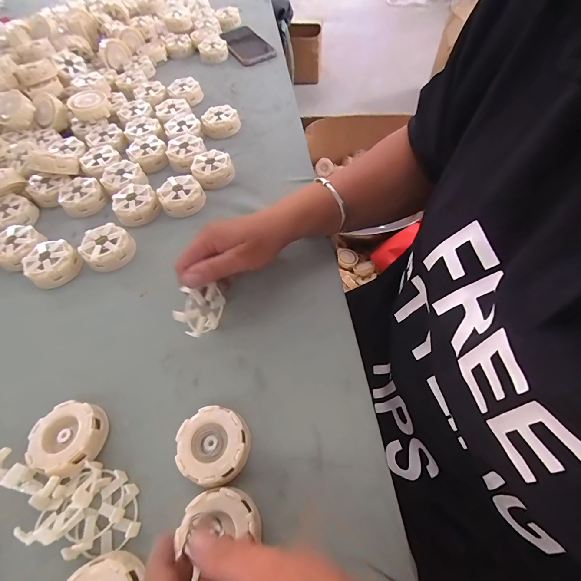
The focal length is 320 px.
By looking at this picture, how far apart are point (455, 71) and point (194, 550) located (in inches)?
16.14

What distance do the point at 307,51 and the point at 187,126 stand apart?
124.4cm

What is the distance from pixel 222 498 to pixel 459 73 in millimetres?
401

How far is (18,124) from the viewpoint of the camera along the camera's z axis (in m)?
0.52

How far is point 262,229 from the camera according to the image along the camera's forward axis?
12.98 inches

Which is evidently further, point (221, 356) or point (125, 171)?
point (125, 171)

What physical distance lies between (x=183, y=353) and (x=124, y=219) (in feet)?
0.73

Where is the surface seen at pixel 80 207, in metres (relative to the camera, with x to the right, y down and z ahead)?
(-0.300, -0.118, 0.449)

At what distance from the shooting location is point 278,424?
300 mm

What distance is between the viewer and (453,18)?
125.7 cm

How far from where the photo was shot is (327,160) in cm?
109.3

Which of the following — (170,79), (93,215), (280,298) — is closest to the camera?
(280,298)

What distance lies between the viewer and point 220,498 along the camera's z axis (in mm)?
252

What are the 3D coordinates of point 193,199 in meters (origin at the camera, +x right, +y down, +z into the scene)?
(-0.135, -0.127, 0.441)

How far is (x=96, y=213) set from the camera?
18.21 inches

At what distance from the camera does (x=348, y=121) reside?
3.542ft

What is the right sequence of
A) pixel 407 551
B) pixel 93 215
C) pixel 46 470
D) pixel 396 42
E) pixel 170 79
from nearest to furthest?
pixel 407 551 → pixel 46 470 → pixel 93 215 → pixel 170 79 → pixel 396 42

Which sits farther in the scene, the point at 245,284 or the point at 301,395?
the point at 245,284

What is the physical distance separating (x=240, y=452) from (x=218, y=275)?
0.16 meters

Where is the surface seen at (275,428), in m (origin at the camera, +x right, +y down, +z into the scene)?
(-0.014, 0.131, 0.299)

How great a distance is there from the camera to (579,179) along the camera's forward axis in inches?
6.73

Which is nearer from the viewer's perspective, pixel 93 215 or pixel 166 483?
pixel 166 483

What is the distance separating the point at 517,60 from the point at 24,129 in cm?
68.5
